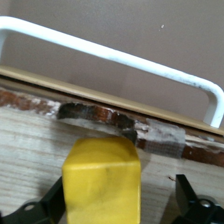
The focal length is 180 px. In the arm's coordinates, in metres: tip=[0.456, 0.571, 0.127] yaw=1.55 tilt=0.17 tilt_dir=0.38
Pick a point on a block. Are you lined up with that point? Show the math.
Block: pixel (102, 181)
Going straight down, the gripper lands at: (123, 178)
Offset right in the picture ≈ -0.013 m
Offset up in the picture ≈ 0.030 m
Picture right, in the arm's axes = (cos(yaw), sin(yaw)) = (cos(1.55), sin(1.55)) = (0.021, 1.000)
Picture up, in the arm's axes = (-sin(yaw), cos(yaw)) = (-1.000, 0.021)
Move = offset right · picture right + offset up · picture up = -0.013 · (0.021, 1.000) + 0.030 · (-1.000, 0.021) = (-0.030, -0.012) m
New position = tip + move = (0.456, 0.571) + (-0.030, -0.012) = (0.426, 0.559) m
Length of the move = √((-0.030)² + (-0.012)²) = 0.032 m
Lined up (within 0.02 m)? 0.032 ≥ 0.02, so no
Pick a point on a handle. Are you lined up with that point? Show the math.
Handle: pixel (106, 53)
Going straight down, the gripper lands at: (123, 178)
Offset right in the picture ≈ -0.007 m
Offset up in the picture ≈ 0.107 m
Picture right, in the arm's axes = (cos(yaw), sin(yaw)) = (cos(1.55), sin(1.55)) = (0.021, 1.000)
Picture up, in the arm's axes = (-sin(yaw), cos(yaw)) = (-1.000, 0.021)
Move = offset right · picture right + offset up · picture up = -0.007 · (0.021, 1.000) + 0.107 · (-1.000, 0.021) = (-0.107, -0.005) m
New position = tip + move = (0.456, 0.571) + (-0.107, -0.005) = (0.349, 0.566) m
Length of the move = √((-0.107)² + (-0.005)²) = 0.107 m
Lined up (within 0.02 m)? 0.107 ≥ 0.02, so no
